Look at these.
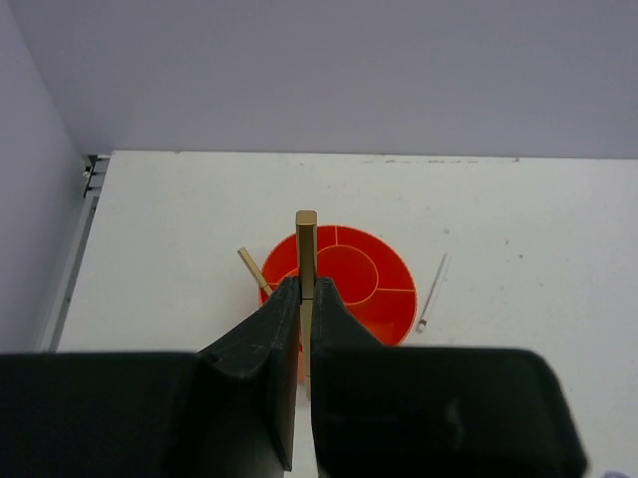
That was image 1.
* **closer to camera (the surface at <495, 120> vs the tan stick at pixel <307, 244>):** the tan stick at pixel <307, 244>
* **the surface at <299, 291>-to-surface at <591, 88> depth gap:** 444 millimetres
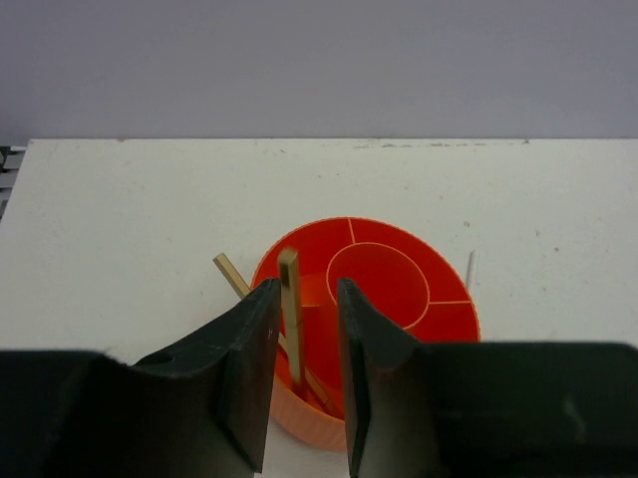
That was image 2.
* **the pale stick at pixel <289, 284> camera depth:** 160 millimetres
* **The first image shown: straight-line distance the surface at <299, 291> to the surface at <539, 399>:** 112 millimetres
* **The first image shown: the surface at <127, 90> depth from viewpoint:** 498 millimetres
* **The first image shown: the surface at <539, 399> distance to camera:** 32 millimetres
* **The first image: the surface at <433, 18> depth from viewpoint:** 475 millimetres
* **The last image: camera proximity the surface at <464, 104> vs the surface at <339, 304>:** the surface at <339, 304>
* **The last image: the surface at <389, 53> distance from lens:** 440 millimetres
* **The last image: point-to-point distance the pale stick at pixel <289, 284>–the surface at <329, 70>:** 353 millimetres
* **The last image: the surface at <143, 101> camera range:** 418 millimetres
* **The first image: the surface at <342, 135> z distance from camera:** 597 millimetres
